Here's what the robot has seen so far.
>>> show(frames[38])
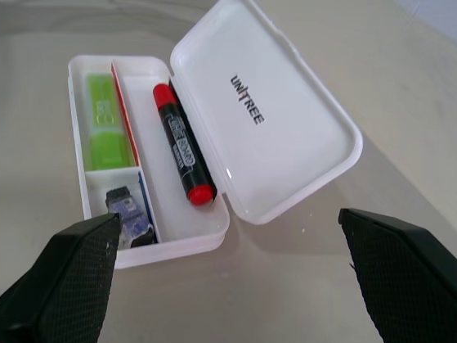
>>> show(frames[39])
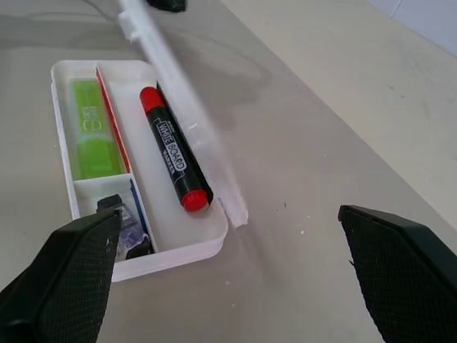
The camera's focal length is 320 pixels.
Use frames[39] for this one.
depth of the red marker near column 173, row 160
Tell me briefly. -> 0.227 m, roughly.
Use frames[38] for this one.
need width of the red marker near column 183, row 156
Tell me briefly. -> 0.019 m wide.
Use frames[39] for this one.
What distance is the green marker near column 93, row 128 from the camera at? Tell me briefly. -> 0.236 m from the camera.
